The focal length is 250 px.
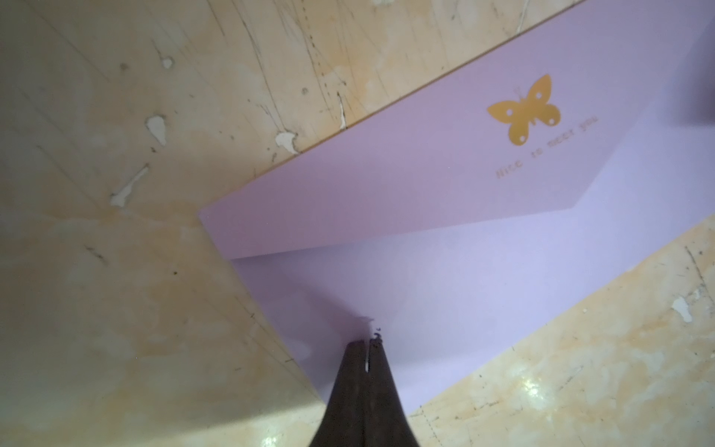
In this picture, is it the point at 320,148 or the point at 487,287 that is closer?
the point at 320,148

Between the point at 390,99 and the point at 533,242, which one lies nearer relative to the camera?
the point at 390,99

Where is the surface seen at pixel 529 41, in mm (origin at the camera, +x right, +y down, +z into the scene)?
(59, -56, 86)

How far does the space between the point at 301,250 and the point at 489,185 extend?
0.236 feet

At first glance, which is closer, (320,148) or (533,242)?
(320,148)

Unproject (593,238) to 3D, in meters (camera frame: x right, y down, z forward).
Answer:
(0.101, 0.010, 0.108)

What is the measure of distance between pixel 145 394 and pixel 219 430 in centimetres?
2.9

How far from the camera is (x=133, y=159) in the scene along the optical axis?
71 mm

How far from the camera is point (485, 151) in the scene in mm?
90

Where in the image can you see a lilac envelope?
[465,270]

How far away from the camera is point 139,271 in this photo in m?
0.077

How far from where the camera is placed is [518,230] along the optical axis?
0.100 m

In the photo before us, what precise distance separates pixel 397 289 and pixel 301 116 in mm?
66

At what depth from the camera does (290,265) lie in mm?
85

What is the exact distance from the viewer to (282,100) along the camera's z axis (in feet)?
0.248

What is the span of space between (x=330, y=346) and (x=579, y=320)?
117mm

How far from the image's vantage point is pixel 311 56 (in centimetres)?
7.5

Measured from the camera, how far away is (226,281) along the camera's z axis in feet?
0.272
